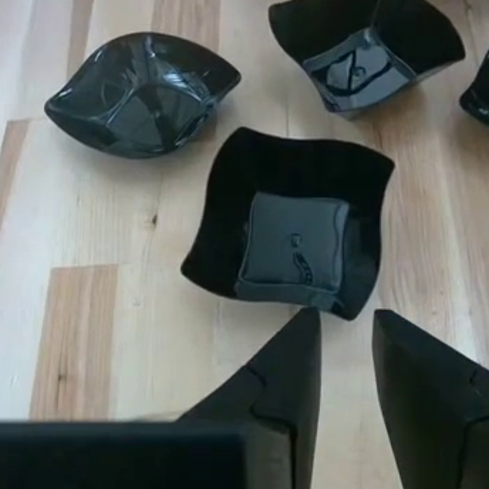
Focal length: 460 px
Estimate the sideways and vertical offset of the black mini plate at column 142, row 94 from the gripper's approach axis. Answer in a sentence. To line the gripper up with the black mini plate at column 142, row 94 in its own frame, it should move 0.101m to the left and 0.045m up.
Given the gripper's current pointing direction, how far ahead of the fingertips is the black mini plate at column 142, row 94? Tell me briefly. Estimated 0.180m.
